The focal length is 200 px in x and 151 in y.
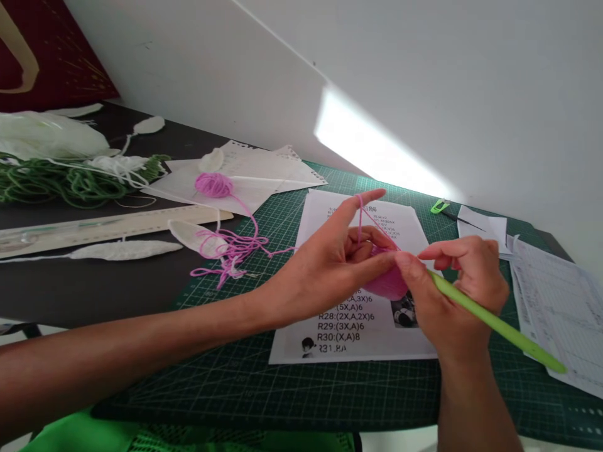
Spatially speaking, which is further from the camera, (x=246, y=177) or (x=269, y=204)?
(x=246, y=177)

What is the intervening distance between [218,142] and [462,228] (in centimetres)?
49.7

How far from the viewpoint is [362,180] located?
39.2 cm

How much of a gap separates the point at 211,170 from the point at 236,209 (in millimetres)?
112

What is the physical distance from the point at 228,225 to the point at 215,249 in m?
0.047

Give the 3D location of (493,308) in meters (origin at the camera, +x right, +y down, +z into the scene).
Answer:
(0.120, 0.070, 0.103)

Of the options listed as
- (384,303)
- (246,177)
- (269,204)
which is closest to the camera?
(384,303)

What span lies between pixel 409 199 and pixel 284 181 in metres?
0.251

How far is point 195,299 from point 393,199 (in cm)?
35.7

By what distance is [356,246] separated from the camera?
0.164 meters

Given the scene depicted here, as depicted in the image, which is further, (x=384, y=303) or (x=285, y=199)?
(x=285, y=199)

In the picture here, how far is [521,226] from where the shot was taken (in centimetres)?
36.1

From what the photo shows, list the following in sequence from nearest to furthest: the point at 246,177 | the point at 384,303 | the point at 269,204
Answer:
the point at 384,303 < the point at 269,204 < the point at 246,177

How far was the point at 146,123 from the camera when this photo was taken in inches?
15.28

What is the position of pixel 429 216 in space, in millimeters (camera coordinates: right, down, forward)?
(248, -24, 343)

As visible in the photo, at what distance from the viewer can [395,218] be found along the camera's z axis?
32.4 centimetres

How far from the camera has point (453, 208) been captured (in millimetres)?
373

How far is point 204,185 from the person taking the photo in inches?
11.00

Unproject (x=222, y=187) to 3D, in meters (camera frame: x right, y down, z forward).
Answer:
(-0.097, -0.067, 0.282)

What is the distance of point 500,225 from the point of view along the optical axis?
325 mm

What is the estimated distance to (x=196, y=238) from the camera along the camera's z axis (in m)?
0.255

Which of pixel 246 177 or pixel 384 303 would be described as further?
pixel 246 177

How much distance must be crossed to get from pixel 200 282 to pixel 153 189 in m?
0.172
